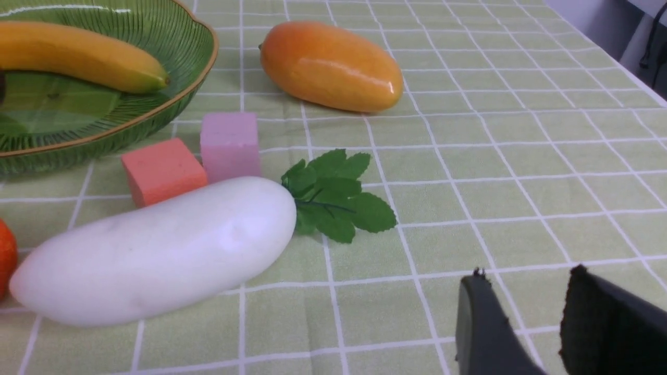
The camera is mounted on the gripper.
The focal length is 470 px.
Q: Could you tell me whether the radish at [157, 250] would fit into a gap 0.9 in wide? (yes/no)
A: no
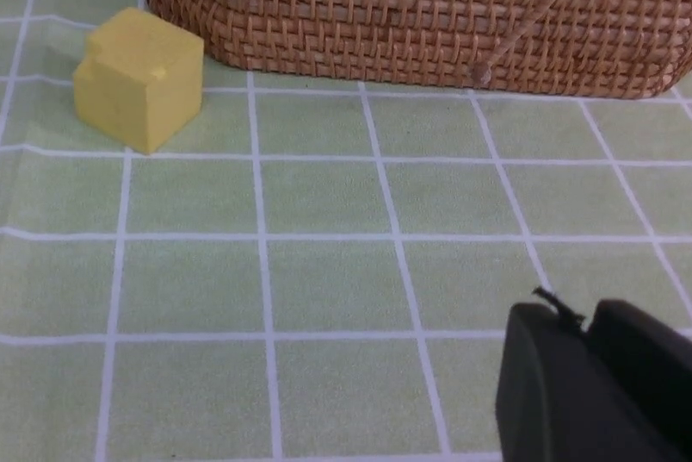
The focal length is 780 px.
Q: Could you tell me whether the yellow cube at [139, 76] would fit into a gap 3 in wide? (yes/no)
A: yes
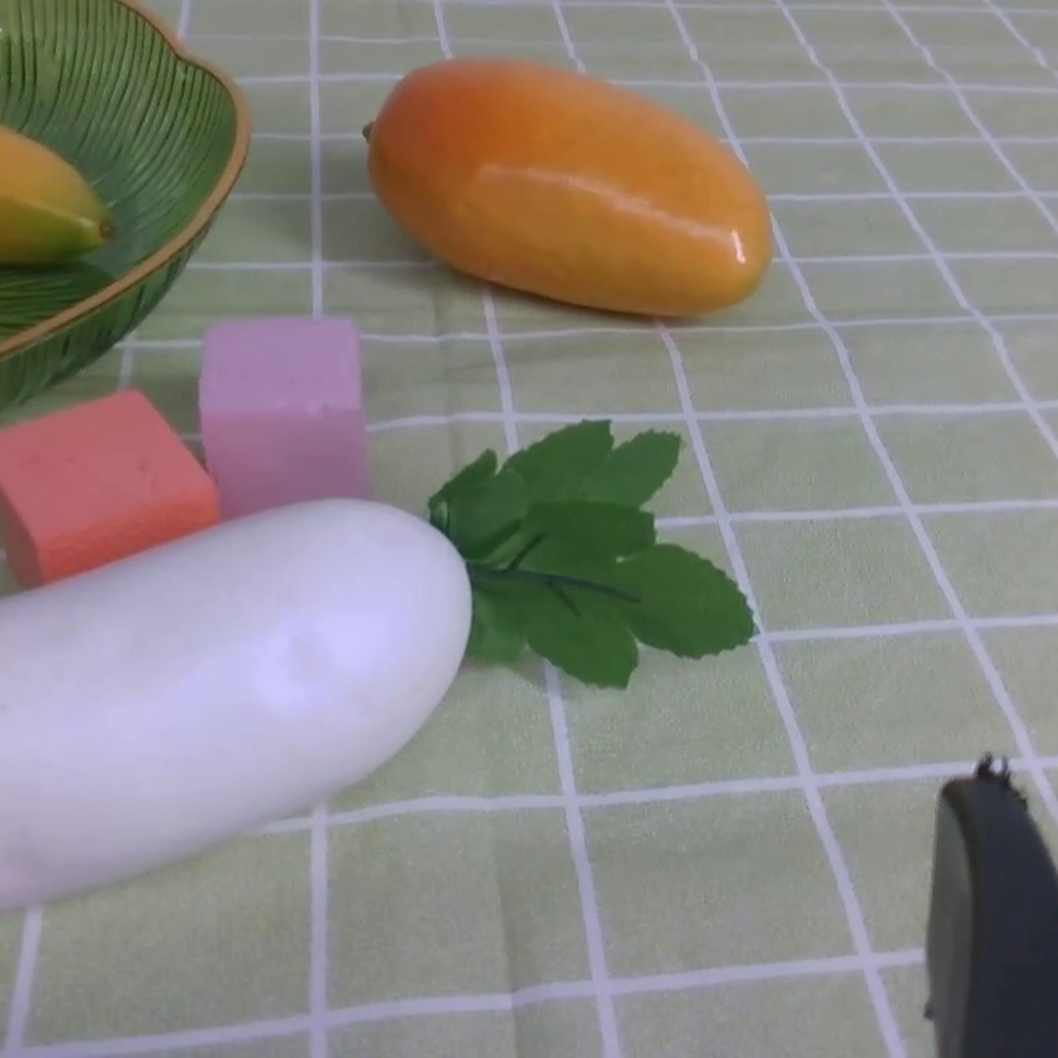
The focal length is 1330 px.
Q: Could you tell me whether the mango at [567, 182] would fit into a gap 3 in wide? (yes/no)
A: yes
